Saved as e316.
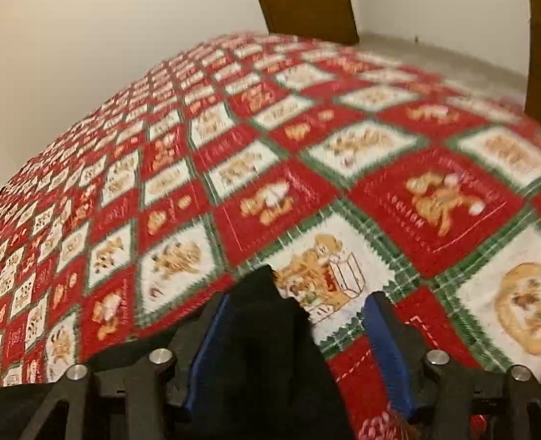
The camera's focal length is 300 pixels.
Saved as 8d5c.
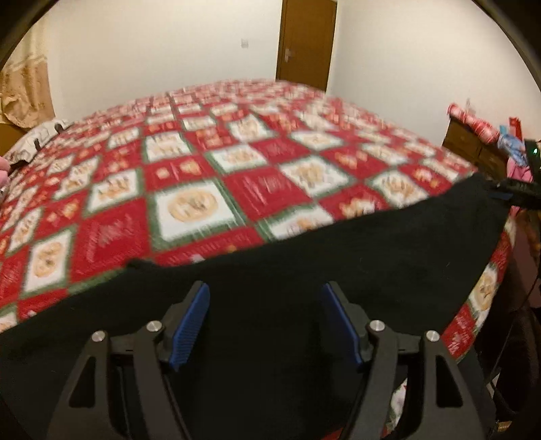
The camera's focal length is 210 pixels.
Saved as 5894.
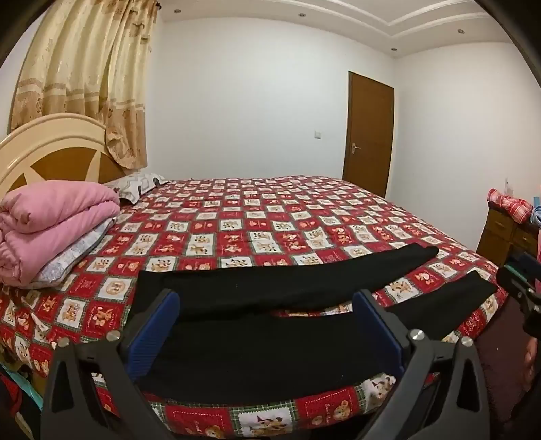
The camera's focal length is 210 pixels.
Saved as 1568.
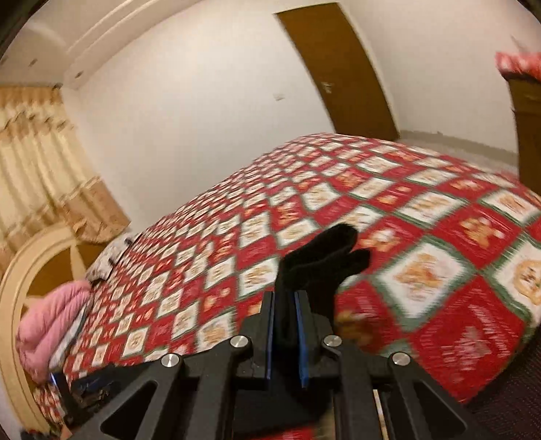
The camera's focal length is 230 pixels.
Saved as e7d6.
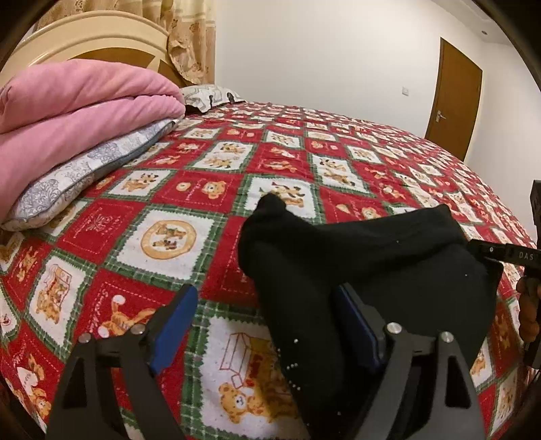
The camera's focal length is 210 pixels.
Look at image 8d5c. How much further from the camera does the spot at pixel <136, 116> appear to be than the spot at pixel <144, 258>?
By about 0.364 m.
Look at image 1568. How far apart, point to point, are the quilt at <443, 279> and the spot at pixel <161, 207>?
approx 2.800 m
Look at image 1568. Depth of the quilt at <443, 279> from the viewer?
About 0.160 m from the camera.
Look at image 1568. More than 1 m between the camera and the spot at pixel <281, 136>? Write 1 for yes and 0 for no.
1
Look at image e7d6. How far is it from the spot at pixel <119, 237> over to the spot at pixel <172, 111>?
It's about 0.406 m.
